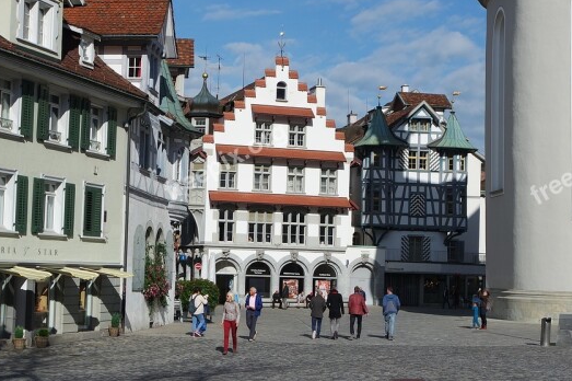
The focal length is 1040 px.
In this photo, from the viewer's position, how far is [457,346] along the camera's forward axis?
1145 inches

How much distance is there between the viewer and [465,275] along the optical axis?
7354 centimetres

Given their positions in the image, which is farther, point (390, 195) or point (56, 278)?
point (390, 195)

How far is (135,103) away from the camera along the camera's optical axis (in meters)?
31.7

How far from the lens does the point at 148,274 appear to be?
35053 millimetres

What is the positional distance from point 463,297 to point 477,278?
196cm

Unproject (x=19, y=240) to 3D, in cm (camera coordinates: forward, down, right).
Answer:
(2650, 128, -686)

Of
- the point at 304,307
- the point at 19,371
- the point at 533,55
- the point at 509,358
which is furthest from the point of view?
the point at 304,307

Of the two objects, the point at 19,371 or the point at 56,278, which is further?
the point at 56,278

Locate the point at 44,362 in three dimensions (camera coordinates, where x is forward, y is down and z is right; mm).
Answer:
(22081, 3690, -5176)

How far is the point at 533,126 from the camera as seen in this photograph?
42.9 metres

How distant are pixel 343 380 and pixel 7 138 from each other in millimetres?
11684

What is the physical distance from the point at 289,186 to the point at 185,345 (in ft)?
125

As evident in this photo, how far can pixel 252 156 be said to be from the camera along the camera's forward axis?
6437cm

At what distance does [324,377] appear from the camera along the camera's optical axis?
64.3ft

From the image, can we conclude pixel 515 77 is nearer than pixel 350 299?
No

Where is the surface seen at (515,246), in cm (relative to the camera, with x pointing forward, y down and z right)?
(4342, 234, 951)

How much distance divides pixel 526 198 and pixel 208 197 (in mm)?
25187

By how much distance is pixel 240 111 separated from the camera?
64.9 meters

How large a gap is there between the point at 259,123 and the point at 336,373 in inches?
1797

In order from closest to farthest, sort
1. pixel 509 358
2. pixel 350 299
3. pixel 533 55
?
pixel 509 358 < pixel 350 299 < pixel 533 55

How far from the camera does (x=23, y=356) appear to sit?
23692 millimetres

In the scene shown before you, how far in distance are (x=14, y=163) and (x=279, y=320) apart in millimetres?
20741
